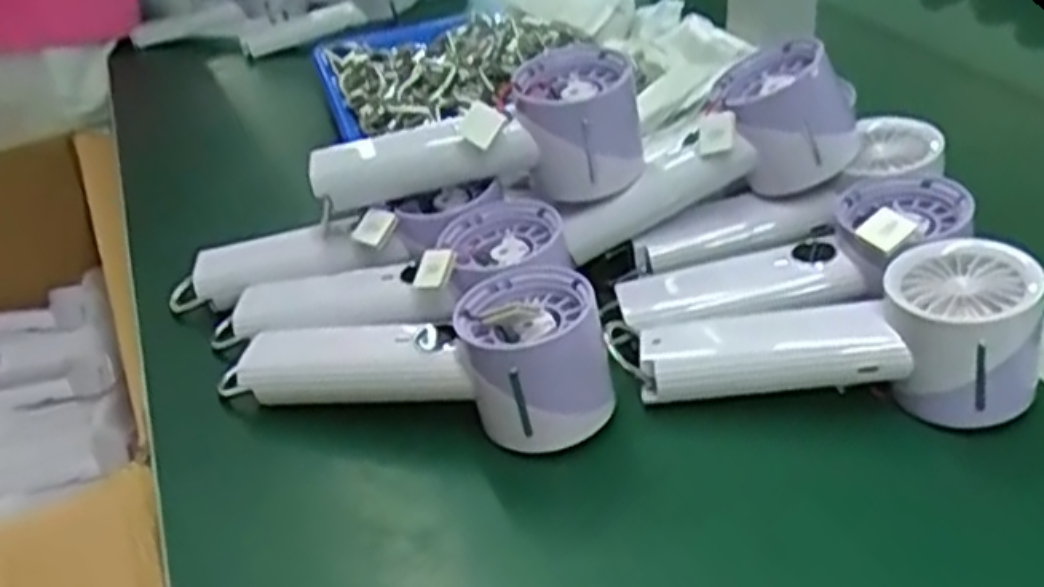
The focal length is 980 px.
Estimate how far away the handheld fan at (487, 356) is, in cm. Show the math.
Edge pixels: (221, 394), (600, 319)
True span ~ 18.3 cm
Span in the image = sqrt((600 - 221)**2 + (394 - 319)**2) = 386 px
Depth = focal length * true span / span in the image = 980 * 18.3 / 386 = 46.5 cm
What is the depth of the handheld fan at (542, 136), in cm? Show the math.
Edge pixels: (309, 159), (640, 124)
True span ~ 17.4 cm
Span in the image = sqrt((640 - 309)**2 + (159 - 124)**2) = 333 px
Depth = focal length * true span / span in the image = 980 * 17.4 / 333 = 51.2 cm
